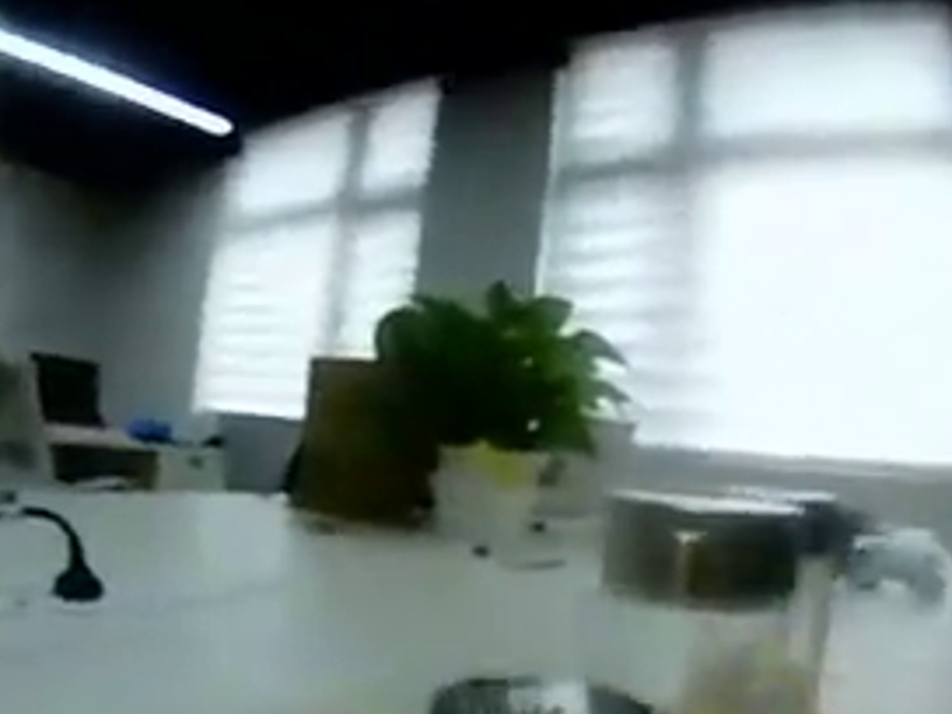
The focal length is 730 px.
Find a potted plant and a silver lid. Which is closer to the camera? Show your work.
Potted plant: at (498, 379), depth ≈ 103.0 cm
Silver lid: at (677, 547), depth ≈ 18.0 cm
Depths: 18.0 < 103.0
Closer to the camera: silver lid
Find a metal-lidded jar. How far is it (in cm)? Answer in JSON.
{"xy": [691, 614], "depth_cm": 17.5}
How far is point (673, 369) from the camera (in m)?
2.644
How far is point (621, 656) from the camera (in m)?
0.181
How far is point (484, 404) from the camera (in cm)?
103.7
